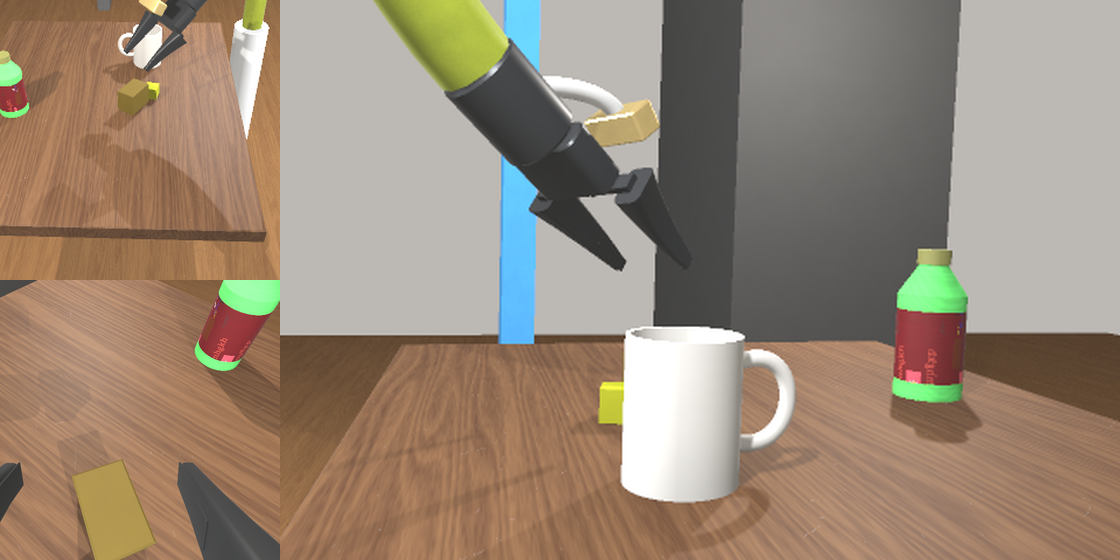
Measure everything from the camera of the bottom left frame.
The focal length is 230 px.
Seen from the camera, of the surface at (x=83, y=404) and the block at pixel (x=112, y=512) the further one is the surface at (x=83, y=404).
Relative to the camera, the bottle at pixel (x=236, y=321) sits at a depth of 10.1 inches.
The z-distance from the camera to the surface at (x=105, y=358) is 11.7 inches.
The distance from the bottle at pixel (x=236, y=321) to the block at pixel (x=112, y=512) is 9.0 inches.
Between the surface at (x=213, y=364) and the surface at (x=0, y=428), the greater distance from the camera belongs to the surface at (x=213, y=364).
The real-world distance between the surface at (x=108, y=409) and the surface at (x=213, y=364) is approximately 5.9 inches.
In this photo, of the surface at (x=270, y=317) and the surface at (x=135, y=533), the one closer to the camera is the surface at (x=135, y=533).
